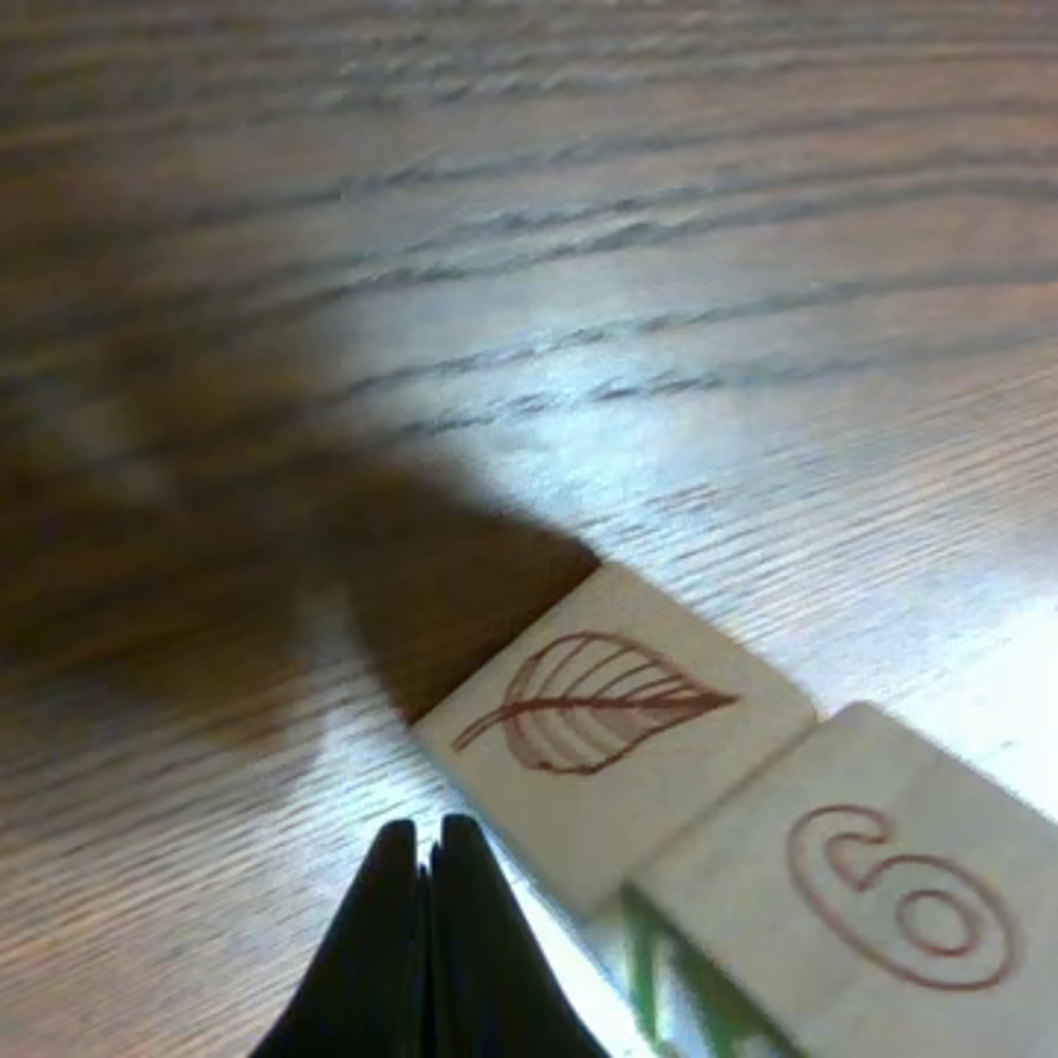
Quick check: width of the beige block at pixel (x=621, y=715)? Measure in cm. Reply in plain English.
The width across the beige block at pixel (x=621, y=715) works out to 3.0 cm.
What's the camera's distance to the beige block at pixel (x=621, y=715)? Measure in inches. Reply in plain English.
The depth of the beige block at pixel (x=621, y=715) is 3.7 in.
